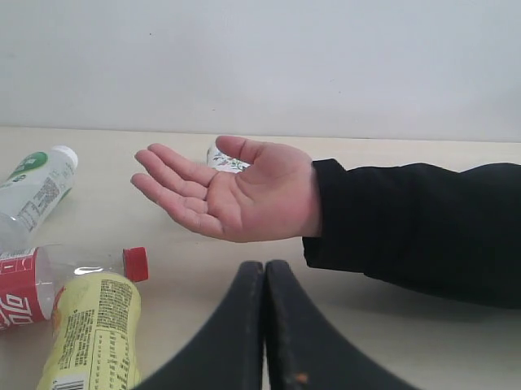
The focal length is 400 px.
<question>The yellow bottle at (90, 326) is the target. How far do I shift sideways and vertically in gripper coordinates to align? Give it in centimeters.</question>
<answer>left: 11.3 centimetres, down: 11.3 centimetres</answer>
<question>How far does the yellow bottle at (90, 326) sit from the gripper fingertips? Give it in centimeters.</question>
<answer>20.0 centimetres</answer>
